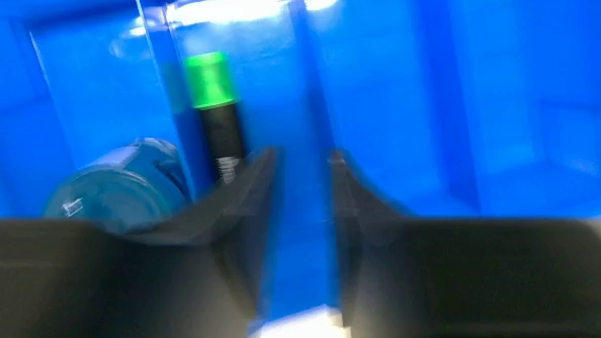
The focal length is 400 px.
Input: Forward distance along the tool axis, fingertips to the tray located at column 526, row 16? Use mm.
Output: 153 mm
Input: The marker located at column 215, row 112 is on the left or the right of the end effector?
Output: left
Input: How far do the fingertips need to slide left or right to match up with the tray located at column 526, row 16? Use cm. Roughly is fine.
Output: right: 16 cm
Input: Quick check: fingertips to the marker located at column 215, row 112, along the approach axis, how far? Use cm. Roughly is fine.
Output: 7 cm
